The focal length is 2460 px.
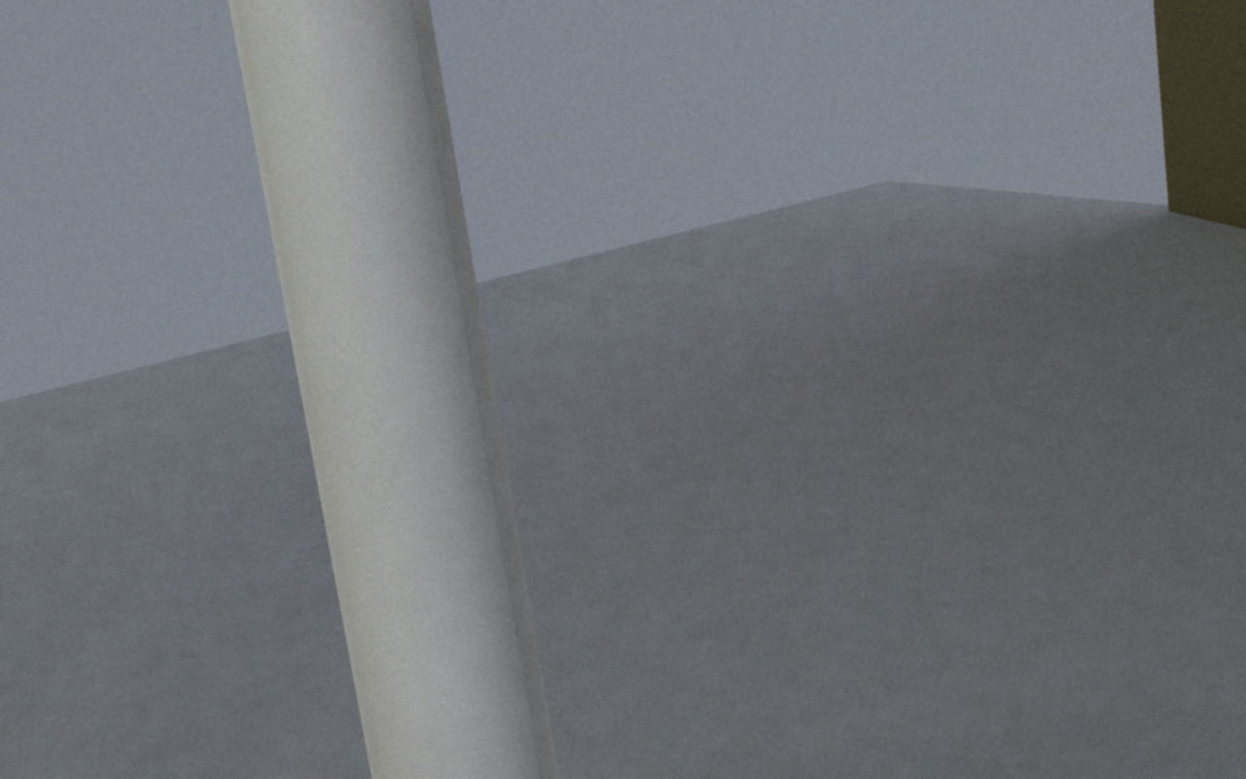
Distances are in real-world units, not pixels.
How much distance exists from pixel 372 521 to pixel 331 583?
11.296ft

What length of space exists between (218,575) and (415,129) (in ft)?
11.846

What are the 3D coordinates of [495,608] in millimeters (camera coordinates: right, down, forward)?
(-27, 46, 517)

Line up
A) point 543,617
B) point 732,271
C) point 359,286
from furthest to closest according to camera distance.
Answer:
1. point 732,271
2. point 543,617
3. point 359,286

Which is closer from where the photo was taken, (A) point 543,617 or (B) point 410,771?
(B) point 410,771

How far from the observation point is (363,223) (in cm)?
49.3

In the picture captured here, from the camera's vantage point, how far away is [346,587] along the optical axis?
0.520 m

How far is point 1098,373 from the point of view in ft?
15.070

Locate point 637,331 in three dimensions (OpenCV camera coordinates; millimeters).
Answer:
(31, -128, 5451)

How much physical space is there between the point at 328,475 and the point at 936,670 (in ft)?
9.070

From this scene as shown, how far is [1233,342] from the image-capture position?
4.694 meters

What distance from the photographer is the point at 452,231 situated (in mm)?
504

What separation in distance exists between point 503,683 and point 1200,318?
4549 mm

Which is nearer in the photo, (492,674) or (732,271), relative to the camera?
(492,674)

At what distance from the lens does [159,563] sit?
414.9cm

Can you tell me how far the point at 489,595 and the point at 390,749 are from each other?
1.58 inches

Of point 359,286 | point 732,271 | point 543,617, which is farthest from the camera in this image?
point 732,271

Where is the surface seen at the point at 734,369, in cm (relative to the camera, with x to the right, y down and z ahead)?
(22.6, -4.0, 498.6)

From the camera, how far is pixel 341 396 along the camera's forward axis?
504mm

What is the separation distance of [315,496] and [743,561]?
3.300 ft

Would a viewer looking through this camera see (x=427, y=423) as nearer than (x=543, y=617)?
Yes

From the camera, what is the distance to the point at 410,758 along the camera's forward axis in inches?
20.47

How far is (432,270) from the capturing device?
500 millimetres
